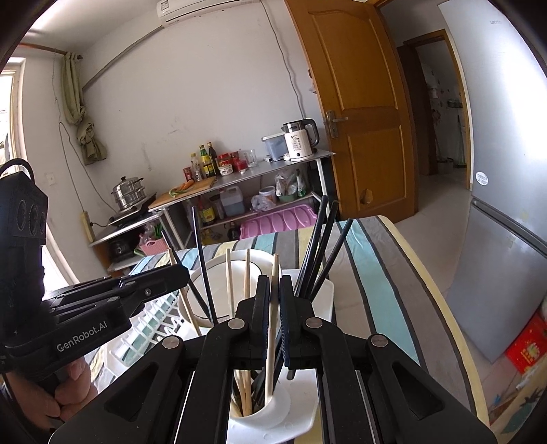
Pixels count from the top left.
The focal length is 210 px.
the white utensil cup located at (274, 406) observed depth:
14 centimeters
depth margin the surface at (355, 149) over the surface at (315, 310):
100 centimeters
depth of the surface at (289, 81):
134 centimeters
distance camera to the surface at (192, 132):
142 centimeters
